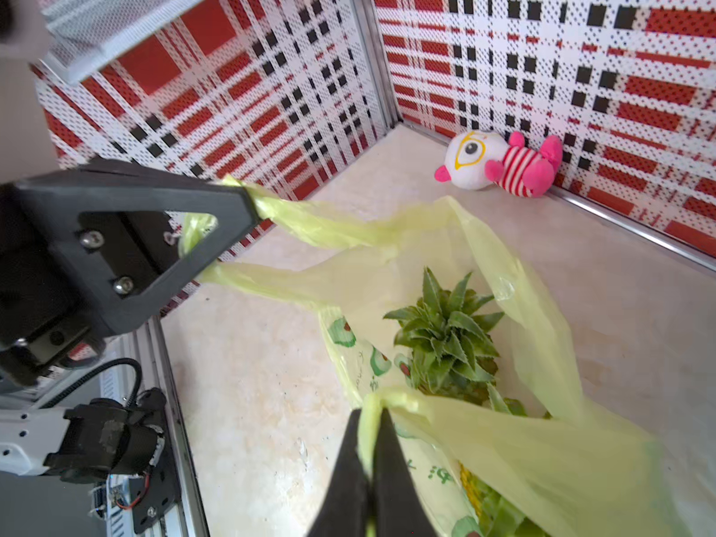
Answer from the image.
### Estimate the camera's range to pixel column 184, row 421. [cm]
53.0 cm.

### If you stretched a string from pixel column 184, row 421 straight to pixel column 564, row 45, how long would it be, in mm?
793 mm.

